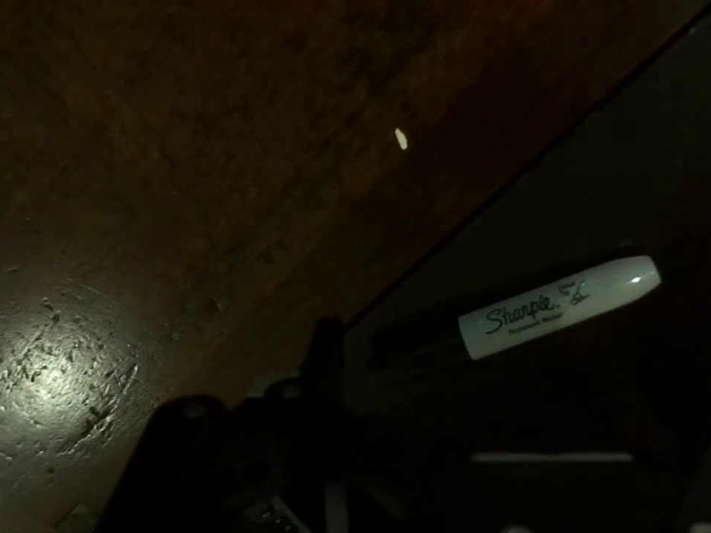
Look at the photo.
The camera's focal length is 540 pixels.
Query: Work out whether the point at (669, 101) or the point at (366, 242) is the more distant one.
Result: point at (366, 242)
Query: Where along the depth axis is the marker located at (560, 308), counting from the camera (inches)? Just the number.
Result: 9.2
Query: Please compute the straight-line distance between the marker located at (560, 308) and the point at (669, 101). In inches, please. Just the number.
Result: 3.6
Query: Compute the norm of the vector from the point at (482, 195) to the point at (366, 242). In inches, please. Just the number.
Result: 2.2
Query: Give the depth of the point at (482, 195) relative to the camera. In inches, please. Just the number.
Result: 8.9
Query: Pick the nearer of the point at (191, 344) and the point at (572, 227).
Result: point at (572, 227)
Query: How far is the point at (229, 310) to the point at (191, 344) (inches)? Just the number.
Result: 1.3
Query: What depth would a depth sensor at the camera report for the point at (229, 310) (inches)? Just the number.
Result: 11.0
